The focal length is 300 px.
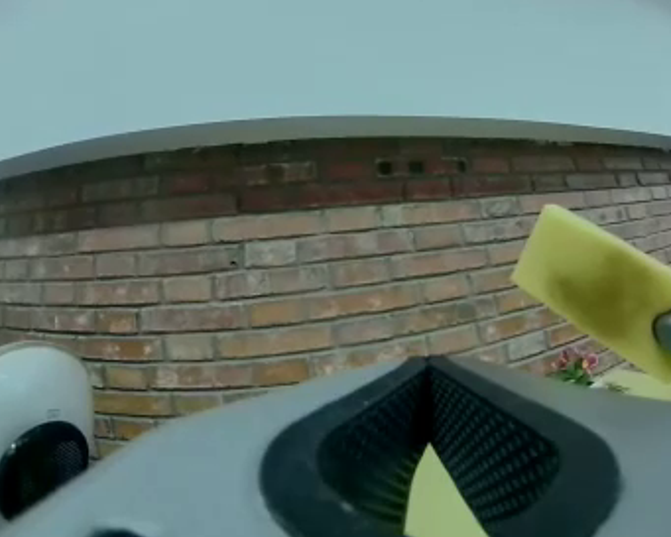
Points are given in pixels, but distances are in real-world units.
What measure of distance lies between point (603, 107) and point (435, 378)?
2.967ft

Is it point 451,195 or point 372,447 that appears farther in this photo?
point 451,195

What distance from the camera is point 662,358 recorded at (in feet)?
0.391

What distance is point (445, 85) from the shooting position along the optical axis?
50.7 centimetres

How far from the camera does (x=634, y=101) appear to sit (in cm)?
50.7

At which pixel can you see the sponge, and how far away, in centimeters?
(616, 290), 14.1 centimeters

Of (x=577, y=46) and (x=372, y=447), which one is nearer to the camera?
(x=372, y=447)

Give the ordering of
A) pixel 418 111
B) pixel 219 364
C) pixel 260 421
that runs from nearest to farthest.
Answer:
pixel 260 421 → pixel 418 111 → pixel 219 364

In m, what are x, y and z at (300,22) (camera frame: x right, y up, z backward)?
(-0.106, 0.514, -0.517)

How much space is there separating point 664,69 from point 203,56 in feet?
5.120

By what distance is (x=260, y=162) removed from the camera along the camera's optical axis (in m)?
0.640

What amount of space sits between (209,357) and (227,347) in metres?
0.043

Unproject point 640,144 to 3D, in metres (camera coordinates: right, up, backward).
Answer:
(0.981, 0.380, -0.583)

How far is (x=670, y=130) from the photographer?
1.637 feet

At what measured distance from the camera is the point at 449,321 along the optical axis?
24.12 inches

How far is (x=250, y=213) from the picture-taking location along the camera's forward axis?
2.076ft

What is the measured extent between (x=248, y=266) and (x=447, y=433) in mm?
573

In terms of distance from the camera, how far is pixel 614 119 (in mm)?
501
